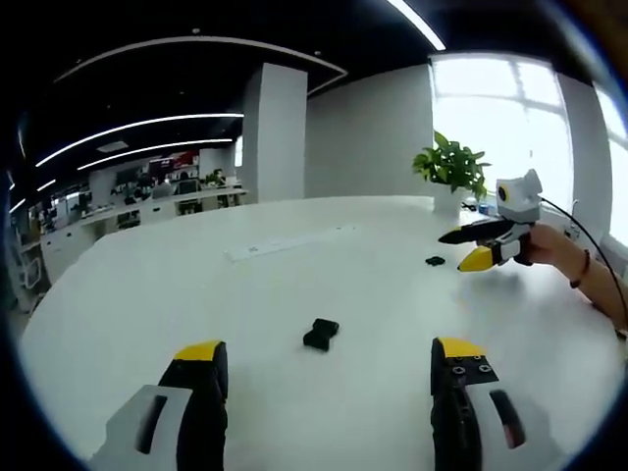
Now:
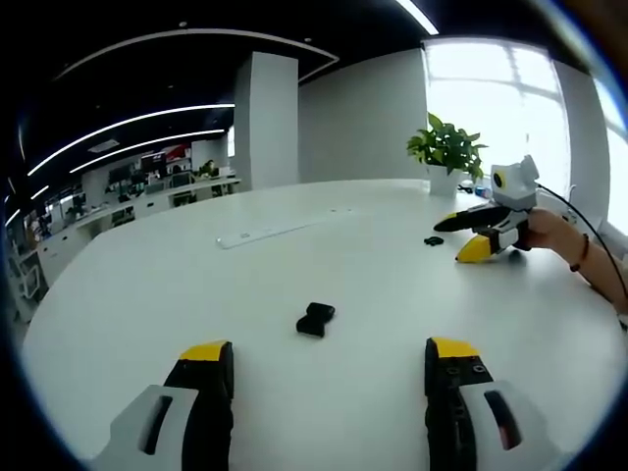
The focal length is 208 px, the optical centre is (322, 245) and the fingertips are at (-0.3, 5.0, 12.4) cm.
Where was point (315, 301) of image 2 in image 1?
[320, 317]
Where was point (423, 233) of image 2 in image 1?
[426, 247]
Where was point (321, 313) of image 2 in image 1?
[326, 328]
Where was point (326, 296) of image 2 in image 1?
[330, 313]
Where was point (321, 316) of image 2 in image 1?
[326, 331]
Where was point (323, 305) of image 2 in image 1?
[328, 321]
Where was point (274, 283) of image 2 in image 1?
[280, 298]
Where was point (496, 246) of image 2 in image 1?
[497, 257]
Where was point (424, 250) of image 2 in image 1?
[425, 269]
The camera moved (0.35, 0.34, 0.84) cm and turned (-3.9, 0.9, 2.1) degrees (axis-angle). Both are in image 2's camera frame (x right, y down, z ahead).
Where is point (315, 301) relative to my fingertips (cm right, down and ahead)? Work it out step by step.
In image 1: (320, 317)
Lens distortion: small
With the camera's turn undone = (320, 317) rotated by (3.9, -0.9, -2.1) degrees = (319, 302)
Shift in x = 319 − 315 = 4 px, too small to triangulate
Estimated depth ≈ 16.5 cm
Right of the camera = (x − centre x) × depth ÷ focal length = (315 − 322) × 16.5 ÷ 208 = -0.6 cm
Down from the camera = (y − centre y) × depth ÷ focal length = (301 − 245) × 16.5 ÷ 208 = 4.4 cm
From the fingertips = (right, down, depth) − fingertips = (-0.6, 4.4, 16.5) − (-0.3, 5.0, 12.4) = (-0.3, -0.6, 4.1) cm
Between the fingers? no
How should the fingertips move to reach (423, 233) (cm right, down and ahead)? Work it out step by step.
In image 1: (426, 247)
Lens distortion: small
With the camera's turn undone = (426, 247) rotated by (3.9, -0.9, -2.1) degrees = (422, 229)
Shift in y = 229 − 233 = -4 px, too small to triangulate
Estimated depth ≈ 31.0 cm
Right of the camera ≈ 16.4 cm
Down from the camera ≈ -2.0 cm
From the fingertips = (right, down, depth) − fingertips = (16.4, -2.0, 31.0) − (-0.3, 5.0, 12.4) = (16.7, -7.0, 18.6) cm
Between the fingers? no
